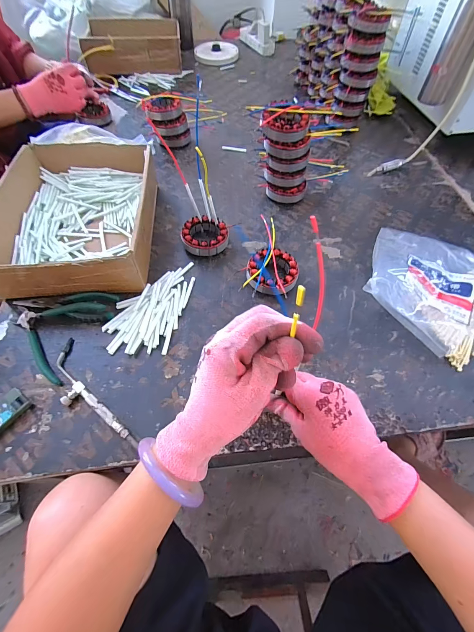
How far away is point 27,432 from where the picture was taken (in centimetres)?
36.3

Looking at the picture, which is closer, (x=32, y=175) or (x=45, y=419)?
(x=45, y=419)

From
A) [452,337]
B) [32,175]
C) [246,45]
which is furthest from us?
[246,45]

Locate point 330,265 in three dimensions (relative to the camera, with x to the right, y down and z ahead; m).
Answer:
(0.173, -0.093, 0.525)

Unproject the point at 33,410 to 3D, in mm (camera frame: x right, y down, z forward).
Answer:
(-271, 126, 378)

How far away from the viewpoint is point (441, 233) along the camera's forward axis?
572mm

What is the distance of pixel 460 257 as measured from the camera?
0.52 meters

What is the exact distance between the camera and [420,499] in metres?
0.23

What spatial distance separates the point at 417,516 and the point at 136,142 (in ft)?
2.36

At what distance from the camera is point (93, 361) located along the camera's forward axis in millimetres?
415

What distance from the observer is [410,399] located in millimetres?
392

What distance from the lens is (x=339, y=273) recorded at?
51.4 centimetres

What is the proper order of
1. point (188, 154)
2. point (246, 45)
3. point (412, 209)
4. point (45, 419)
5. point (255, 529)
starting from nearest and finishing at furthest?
point (45, 419), point (412, 209), point (188, 154), point (255, 529), point (246, 45)

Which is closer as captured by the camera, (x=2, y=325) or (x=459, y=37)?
(x=2, y=325)

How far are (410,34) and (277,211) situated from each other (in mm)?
643

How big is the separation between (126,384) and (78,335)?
11.6 cm

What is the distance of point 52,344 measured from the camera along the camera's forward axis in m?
0.43

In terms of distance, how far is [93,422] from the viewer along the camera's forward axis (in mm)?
369

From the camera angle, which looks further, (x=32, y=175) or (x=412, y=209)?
(x=412, y=209)

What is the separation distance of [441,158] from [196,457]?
0.89 meters

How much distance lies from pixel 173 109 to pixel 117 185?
0.788ft

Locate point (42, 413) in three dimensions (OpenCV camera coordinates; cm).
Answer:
(-25.7, 12.9, 37.6)

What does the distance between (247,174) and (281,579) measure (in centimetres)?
98.1
